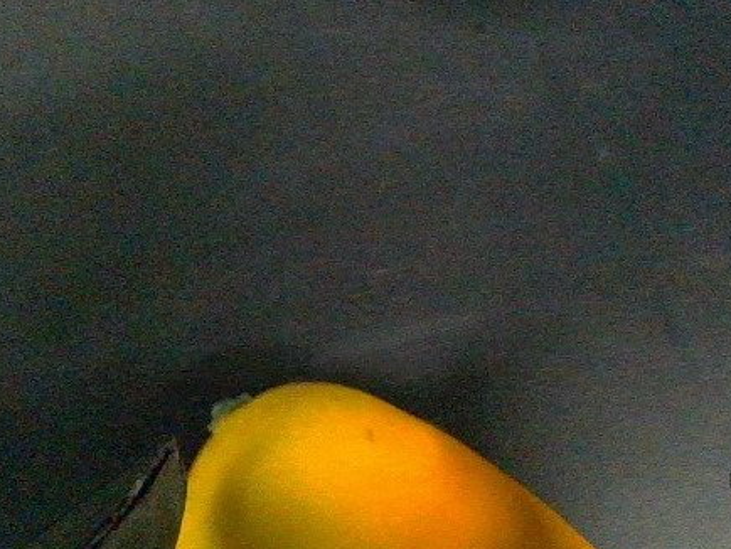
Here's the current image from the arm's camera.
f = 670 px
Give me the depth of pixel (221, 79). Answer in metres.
Depth: 0.168m.
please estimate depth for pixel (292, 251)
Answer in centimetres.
15.6cm, roughly.
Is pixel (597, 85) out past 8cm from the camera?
Yep
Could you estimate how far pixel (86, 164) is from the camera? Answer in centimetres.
It's about 16.0cm away.
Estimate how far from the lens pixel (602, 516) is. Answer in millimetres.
It's 145mm away.
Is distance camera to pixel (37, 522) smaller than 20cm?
Yep
